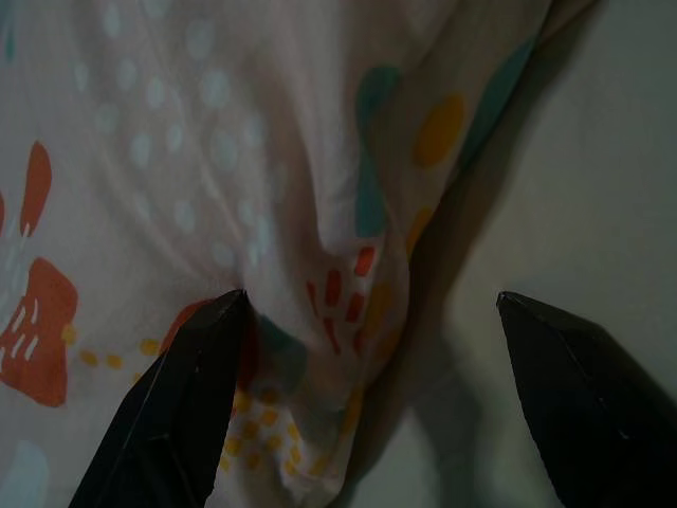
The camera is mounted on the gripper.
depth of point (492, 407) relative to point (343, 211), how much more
1.5 in
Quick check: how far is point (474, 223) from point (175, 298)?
3.3 in
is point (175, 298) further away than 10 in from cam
No
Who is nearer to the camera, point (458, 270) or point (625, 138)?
Point (625, 138)
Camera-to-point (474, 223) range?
4.7 in
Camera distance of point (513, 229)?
4.5 in
